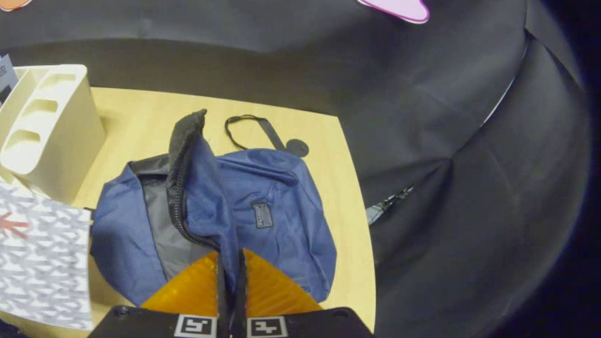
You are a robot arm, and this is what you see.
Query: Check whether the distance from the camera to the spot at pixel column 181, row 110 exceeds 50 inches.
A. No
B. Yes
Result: A
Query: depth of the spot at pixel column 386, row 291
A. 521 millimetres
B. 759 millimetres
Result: B
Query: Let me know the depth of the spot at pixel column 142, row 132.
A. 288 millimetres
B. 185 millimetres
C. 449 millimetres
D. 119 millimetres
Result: C
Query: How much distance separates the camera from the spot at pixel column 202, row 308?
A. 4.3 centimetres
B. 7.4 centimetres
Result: B
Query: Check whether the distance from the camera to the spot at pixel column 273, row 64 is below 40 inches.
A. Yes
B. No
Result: A
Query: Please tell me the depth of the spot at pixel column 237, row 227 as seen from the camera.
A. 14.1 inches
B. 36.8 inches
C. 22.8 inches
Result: A
